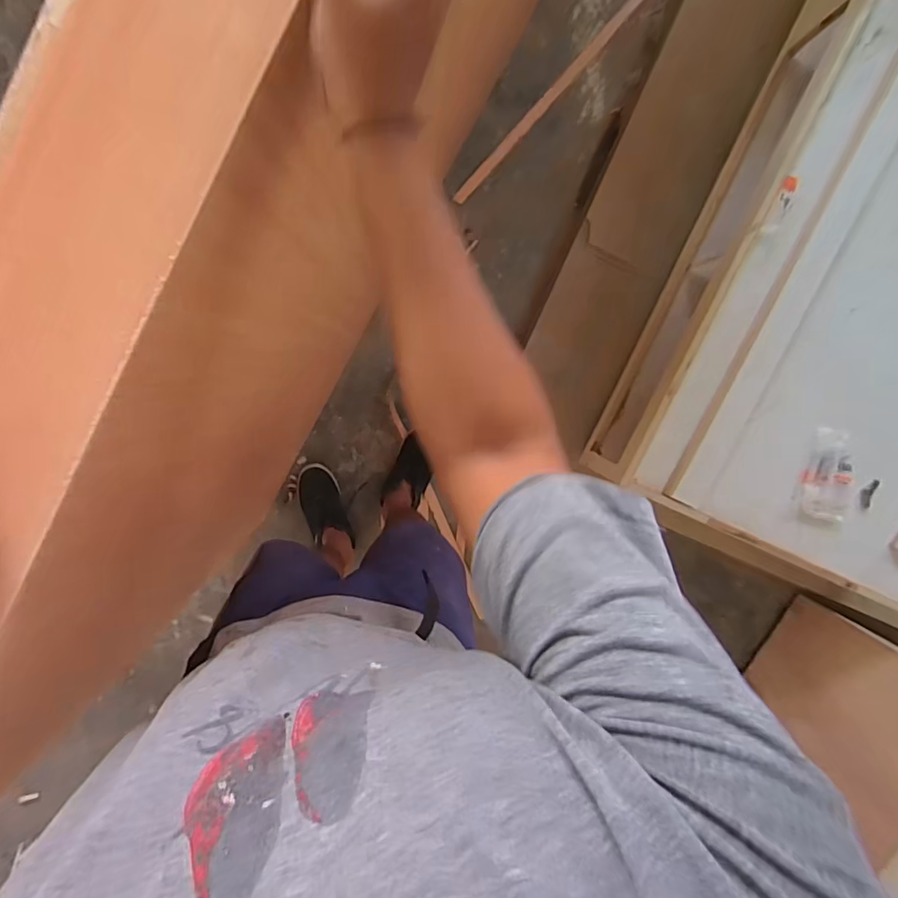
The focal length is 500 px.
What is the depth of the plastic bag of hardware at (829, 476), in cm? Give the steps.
Edges: (838, 429), (819, 522)
Real span ≈ 19.0 cm
Span in the image = √((838 − 819)² + (522 − 429)²) = 95 px
Distance = focal length × real span / span in the image = 500 × 19.0 / 95 = 100.0 cm
